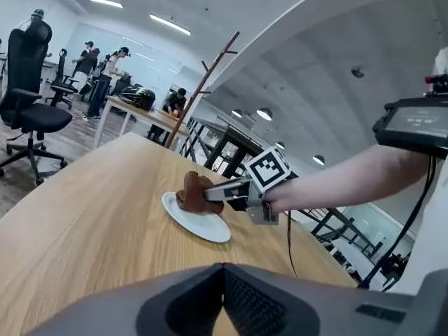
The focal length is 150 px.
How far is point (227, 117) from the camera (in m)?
5.696
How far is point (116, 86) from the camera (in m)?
3.400
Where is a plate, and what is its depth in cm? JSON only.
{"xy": [196, 222], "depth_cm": 33.1}
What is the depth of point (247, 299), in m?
0.073
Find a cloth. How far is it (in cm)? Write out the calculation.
Location: (192, 194)
Opposite edges: (193, 212), (209, 180)
Size in the image = √((209 − 193)² + (212 − 180)²) = 36 px
Physical size ≈ 8.6 cm
Depth = focal length × physical size / size in the image = 150 × 8.6 / 36 = 35.8 cm
